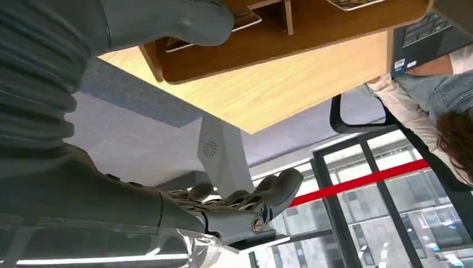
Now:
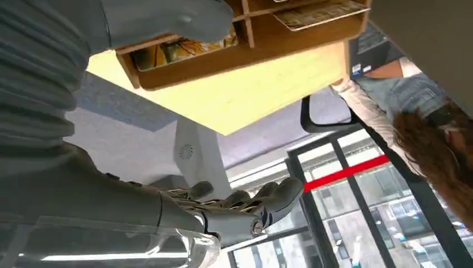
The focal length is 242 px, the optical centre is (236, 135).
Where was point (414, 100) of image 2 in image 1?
[465, 100]
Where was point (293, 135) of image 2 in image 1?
[320, 135]
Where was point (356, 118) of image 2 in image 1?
[392, 118]
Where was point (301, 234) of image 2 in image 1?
[324, 237]
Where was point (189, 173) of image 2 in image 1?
[212, 170]
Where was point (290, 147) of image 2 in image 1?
[316, 147]
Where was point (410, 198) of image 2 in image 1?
[447, 206]
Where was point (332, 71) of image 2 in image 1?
[372, 67]
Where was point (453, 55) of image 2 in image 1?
out of view
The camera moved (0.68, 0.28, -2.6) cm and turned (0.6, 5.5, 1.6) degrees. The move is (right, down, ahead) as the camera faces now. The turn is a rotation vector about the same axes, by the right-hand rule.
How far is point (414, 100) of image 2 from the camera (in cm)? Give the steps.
Same point in image 1: (465, 100)
Lens distortion: small
With the camera's turn undone = (465, 100) rotated by (-0.6, -5.5, -1.6) degrees = (423, 100)
Parallax in x = 423 − 414 = 9 px, too small to triangulate
Estimated depth ≈ 73.6 cm
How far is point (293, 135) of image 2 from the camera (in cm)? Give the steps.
Same point in image 1: (320, 135)
Lens distortion: small
With the camera's turn undone = (320, 135) rotated by (-0.6, -5.5, -1.6) degrees = (295, 136)
Parallax in x = 295 − 293 = 2 px, too small to triangulate
Estimated depth ≈ 337.8 cm
